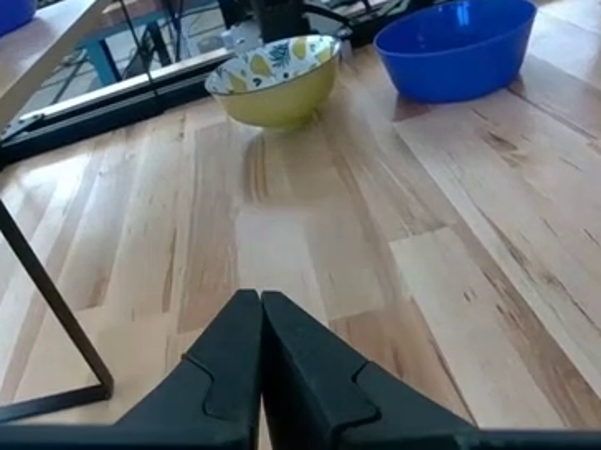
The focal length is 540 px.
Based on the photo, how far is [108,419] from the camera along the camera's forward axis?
0.251 meters

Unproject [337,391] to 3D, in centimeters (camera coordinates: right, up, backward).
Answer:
(0.4, -2.1, -6.8)

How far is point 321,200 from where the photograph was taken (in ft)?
1.225

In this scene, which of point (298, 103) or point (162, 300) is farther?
point (298, 103)

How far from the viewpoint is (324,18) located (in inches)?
24.78

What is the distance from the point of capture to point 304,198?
0.381 meters

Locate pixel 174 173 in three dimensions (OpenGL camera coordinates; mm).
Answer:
(-113, 45, -464)

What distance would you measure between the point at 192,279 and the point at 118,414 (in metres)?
0.101

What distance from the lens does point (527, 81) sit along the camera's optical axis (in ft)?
1.454

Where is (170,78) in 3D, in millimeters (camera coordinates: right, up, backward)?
(-156, 176, -627)

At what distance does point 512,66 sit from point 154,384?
0.353 m

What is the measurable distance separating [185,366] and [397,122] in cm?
39.5

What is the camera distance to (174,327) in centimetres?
29.7

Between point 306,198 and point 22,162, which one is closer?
point 306,198

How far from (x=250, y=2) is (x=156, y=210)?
0.286 meters

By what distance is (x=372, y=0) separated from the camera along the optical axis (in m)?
0.658

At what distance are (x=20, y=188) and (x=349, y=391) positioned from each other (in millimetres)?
543

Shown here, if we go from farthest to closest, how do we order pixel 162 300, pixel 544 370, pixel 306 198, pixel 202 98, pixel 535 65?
pixel 202 98 → pixel 535 65 → pixel 306 198 → pixel 162 300 → pixel 544 370

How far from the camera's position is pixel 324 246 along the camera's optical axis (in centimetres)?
32.9

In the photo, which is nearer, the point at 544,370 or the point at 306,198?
the point at 544,370

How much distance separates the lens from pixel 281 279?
1.026 feet

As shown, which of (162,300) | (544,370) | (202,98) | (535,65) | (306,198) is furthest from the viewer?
(202,98)

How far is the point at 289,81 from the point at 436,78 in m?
0.112
